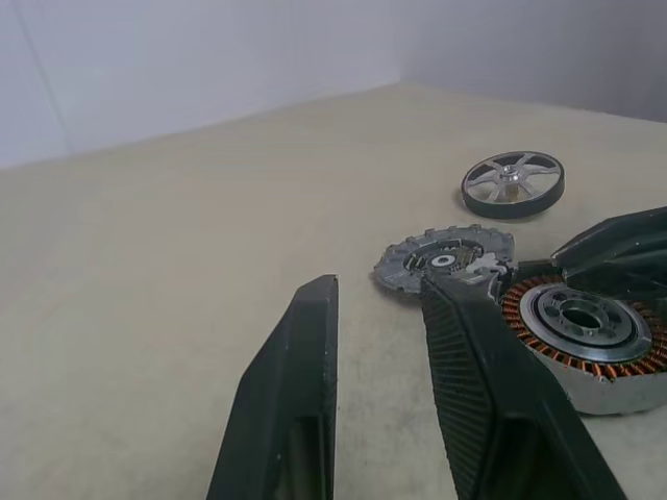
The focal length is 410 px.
Prompt: What's the depth of the spoked rotor at (513, 184) in this frame, in millimeters? No need to be exact. If it isn't there, say "absent".
Response: 336

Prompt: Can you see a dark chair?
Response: Nope.

Prompt: Is the surface at (553, 183) less than 500 millimeters away from where the picture was taken?
Response: Yep.

